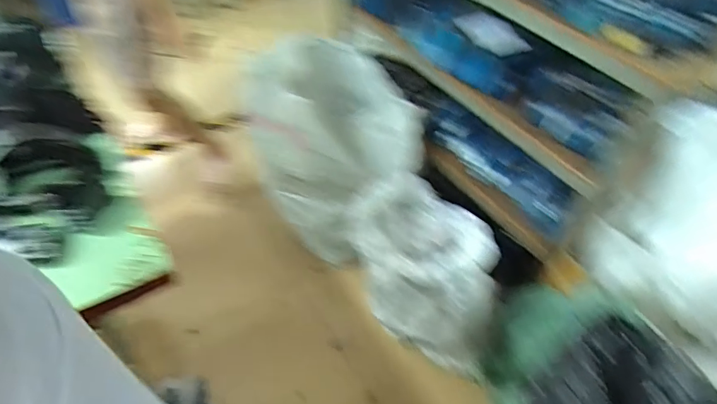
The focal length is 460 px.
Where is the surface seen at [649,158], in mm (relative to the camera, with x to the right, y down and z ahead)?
(701, -104, 1116)

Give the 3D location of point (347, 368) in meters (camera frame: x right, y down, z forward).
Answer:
(-0.036, 0.544, 1.512)

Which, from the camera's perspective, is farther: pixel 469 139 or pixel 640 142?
pixel 469 139

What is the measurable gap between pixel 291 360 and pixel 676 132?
1247 mm

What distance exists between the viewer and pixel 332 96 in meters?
1.62

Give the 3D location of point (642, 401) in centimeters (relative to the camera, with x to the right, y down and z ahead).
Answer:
(39.7, 27.9, 64.9)

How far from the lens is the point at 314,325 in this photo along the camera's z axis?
1.57 metres

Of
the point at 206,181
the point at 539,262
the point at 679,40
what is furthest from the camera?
the point at 206,181

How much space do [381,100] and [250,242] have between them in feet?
2.26

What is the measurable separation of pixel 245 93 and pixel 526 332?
1.23 metres

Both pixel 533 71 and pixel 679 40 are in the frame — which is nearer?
pixel 679 40

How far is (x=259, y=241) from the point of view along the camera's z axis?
168.1 centimetres

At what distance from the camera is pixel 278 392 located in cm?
143.6

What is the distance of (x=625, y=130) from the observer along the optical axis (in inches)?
42.23

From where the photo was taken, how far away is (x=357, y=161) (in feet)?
4.85

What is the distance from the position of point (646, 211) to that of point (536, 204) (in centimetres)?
27.8

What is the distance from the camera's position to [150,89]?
4.870 ft

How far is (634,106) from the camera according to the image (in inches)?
41.22

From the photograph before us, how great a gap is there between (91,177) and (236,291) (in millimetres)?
780

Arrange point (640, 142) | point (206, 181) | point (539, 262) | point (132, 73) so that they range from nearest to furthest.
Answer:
point (640, 142) → point (539, 262) → point (132, 73) → point (206, 181)

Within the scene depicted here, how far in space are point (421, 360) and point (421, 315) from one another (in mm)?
147

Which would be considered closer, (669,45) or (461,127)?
(669,45)

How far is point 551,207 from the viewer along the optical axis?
51.81 inches
